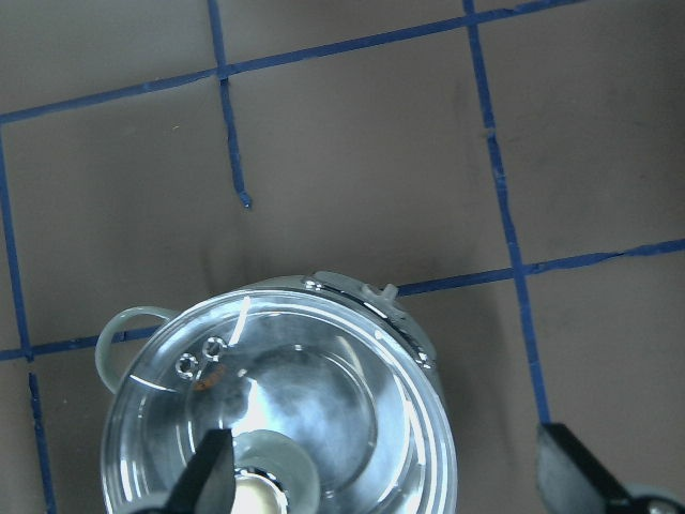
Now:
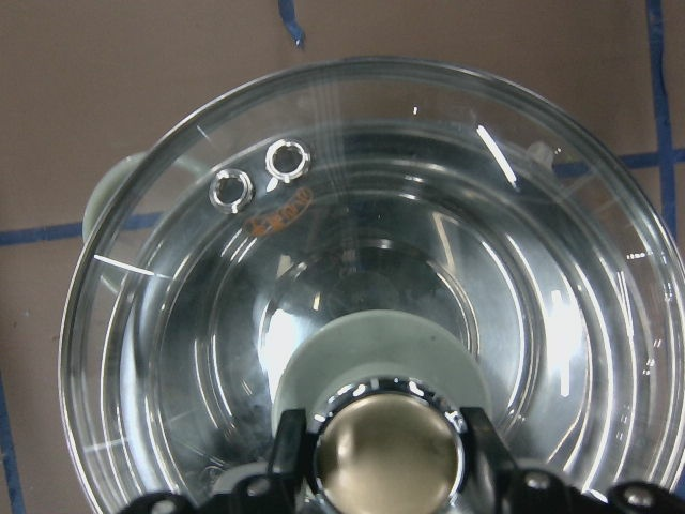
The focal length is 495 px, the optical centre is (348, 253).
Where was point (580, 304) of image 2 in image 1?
[411, 395]
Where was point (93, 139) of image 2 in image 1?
[110, 279]
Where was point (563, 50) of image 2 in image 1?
[434, 200]
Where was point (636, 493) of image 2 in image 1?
on the gripper
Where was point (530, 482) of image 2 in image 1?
on the gripper
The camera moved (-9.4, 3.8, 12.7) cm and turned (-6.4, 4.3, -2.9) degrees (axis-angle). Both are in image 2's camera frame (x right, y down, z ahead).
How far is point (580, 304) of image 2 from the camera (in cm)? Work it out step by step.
Same point in image 1: (411, 395)
Lens distortion: small
With the camera's turn undone = (411, 395) rotated by (6.4, -4.3, 2.9) degrees = (367, 338)
Shift in x = 367 - 580 = -213 px
Pixels from centre = 367 - 348 = 19 px
Depth = (focal length × move right - pixels from centre × move ahead) / shift = (495 × (-9.4) - 19 × 12.7) / (-213) = (-4653 - 241.3) / (-213) = -4894.3 / (-213) = 23.0 cm
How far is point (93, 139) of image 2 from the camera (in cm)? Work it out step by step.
Same point in image 1: (110, 279)
Lens distortion: small
With the camera's turn undone = (110, 279) rotated by (6.4, -4.3, 2.9) degrees = (62, 210)
Shift in y = 210 - 139 = 71 px
Pixels from centre = 210 - 253 = -43 px
Depth = (focal length × move down - pixels from centre × move ahead) / shift = (495 × 3.8 - (-43) × 12.7) / 71 = (1881 - (-546.1)) / 71 = 2427.1 / 71 = 34.2 cm
